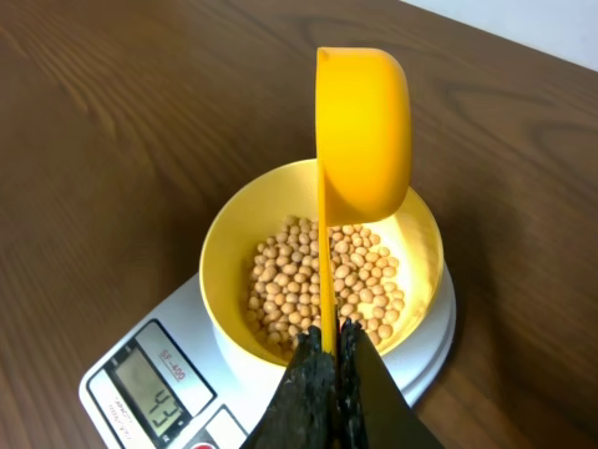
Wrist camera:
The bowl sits 9.4 in from the camera.
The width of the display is 0.8 in.
